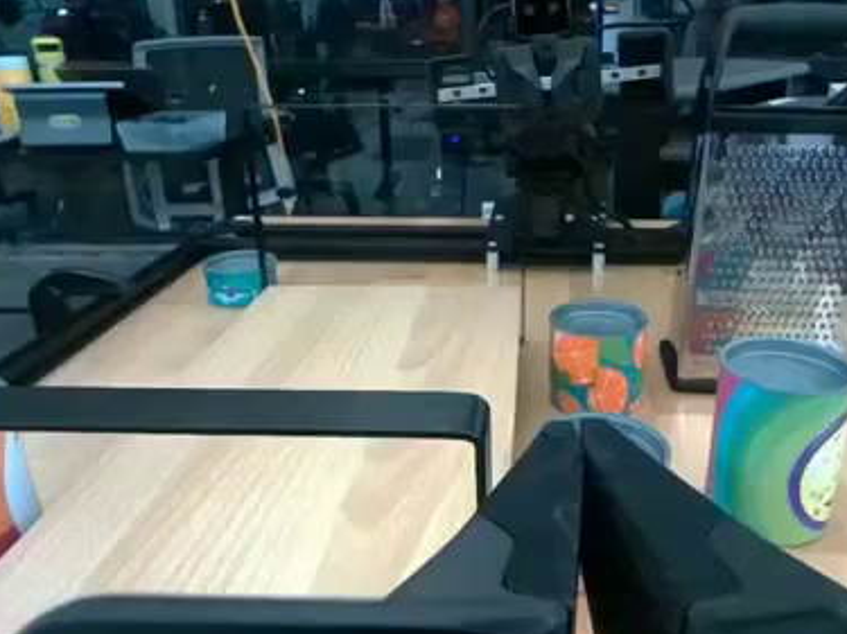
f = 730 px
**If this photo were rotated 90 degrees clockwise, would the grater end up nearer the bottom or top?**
bottom

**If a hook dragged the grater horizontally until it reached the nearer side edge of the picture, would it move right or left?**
right

